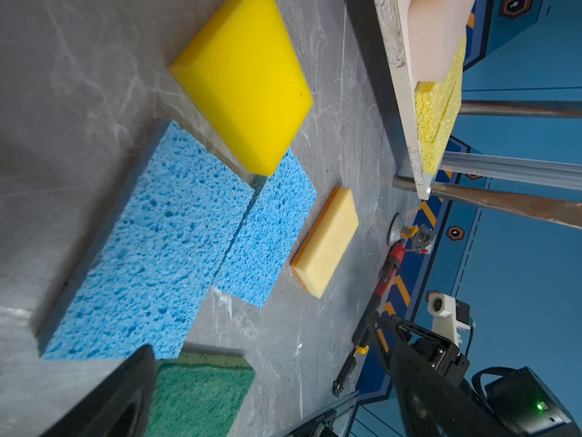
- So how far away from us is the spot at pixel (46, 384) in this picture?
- The spot at pixel (46, 384) sits 4.9 in from the camera.
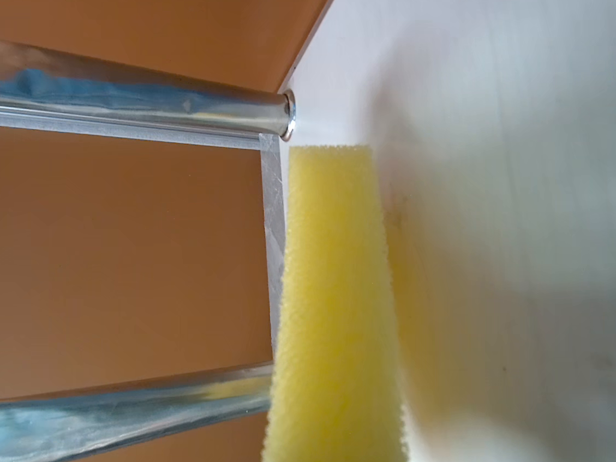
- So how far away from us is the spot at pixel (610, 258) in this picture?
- The spot at pixel (610, 258) sits 2.7 in from the camera.
